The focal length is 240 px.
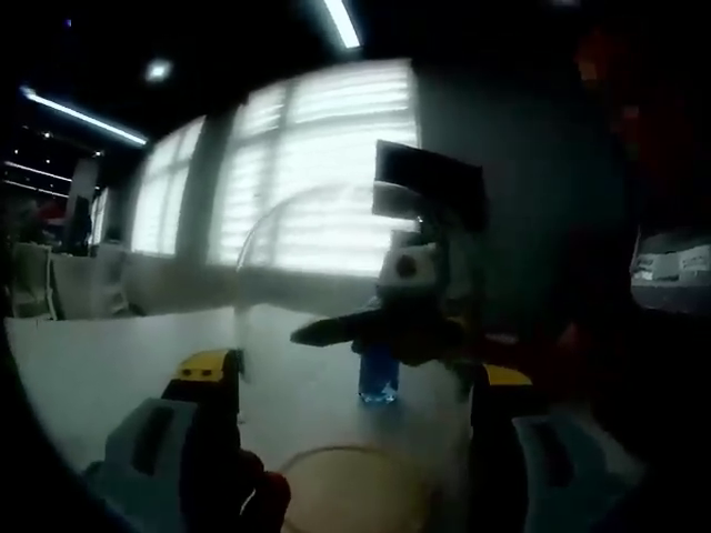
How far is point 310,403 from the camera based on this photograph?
13.98 inches

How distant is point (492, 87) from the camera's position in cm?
112.7

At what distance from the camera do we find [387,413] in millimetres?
333

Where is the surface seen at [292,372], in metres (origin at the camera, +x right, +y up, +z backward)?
(-0.155, -0.252, -0.469)

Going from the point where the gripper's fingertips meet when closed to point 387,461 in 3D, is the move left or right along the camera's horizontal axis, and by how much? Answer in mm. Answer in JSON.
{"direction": "right", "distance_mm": 34}

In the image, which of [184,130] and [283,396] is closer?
[283,396]

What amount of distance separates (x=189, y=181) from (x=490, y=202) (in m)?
2.67

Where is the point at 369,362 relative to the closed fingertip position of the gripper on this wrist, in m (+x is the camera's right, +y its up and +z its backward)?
(0.015, -0.118, -0.238)

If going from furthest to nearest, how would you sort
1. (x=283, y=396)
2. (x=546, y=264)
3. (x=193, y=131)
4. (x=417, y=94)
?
(x=193, y=131)
(x=417, y=94)
(x=546, y=264)
(x=283, y=396)

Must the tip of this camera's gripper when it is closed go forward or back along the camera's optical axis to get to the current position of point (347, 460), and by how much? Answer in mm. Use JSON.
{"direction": "forward", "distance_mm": 88}

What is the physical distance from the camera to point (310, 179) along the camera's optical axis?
5.001 ft

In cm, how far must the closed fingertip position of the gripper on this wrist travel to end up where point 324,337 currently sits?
11.2

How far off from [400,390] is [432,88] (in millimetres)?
1773

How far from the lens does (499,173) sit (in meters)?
1.11

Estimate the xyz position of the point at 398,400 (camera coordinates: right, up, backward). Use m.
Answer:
(0.068, -0.260, -0.378)

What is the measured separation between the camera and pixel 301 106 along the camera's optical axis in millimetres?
1571

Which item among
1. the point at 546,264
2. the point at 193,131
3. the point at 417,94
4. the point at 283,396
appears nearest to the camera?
the point at 283,396

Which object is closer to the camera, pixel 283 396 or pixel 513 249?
pixel 283 396

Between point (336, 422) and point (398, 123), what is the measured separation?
5.281ft

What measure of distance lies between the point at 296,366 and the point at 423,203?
0.83 meters

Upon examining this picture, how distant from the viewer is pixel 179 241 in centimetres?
187.2

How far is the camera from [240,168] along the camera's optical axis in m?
1.69

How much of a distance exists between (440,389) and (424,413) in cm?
10.1

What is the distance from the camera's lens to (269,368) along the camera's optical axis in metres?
0.47

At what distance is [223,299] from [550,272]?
228.6 centimetres

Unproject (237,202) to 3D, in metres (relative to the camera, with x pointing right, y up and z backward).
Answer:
(-1.010, 0.468, -1.679)

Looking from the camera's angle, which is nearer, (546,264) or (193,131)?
(546,264)
